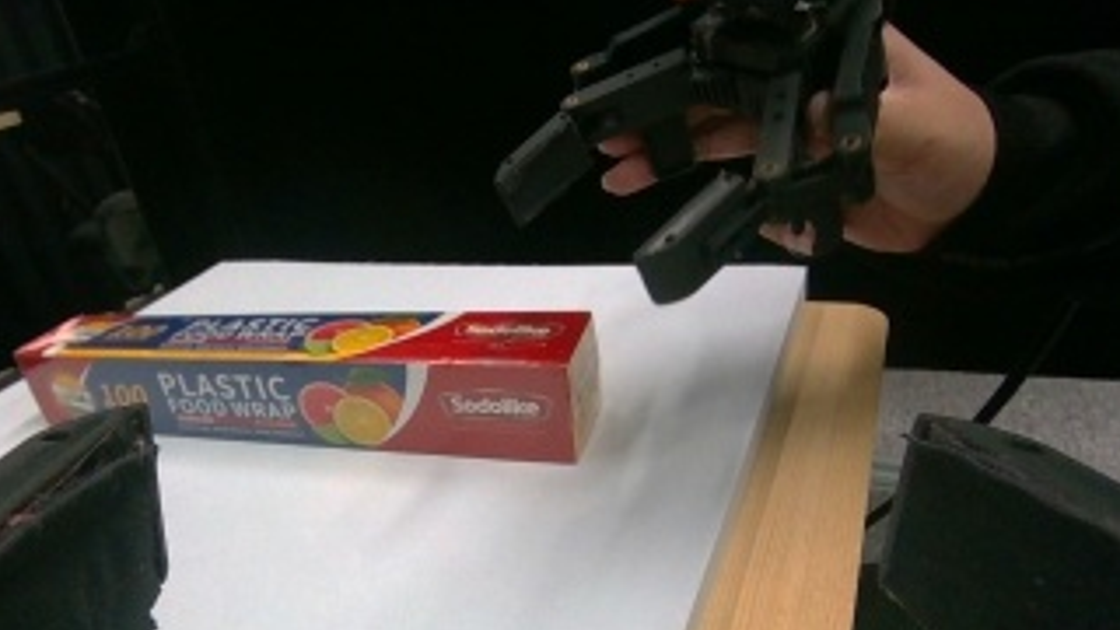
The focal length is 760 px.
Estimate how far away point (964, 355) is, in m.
1.13
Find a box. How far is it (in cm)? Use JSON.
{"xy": [470, 386], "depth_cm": 34.3}
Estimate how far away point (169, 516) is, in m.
0.37
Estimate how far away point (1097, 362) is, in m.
1.09
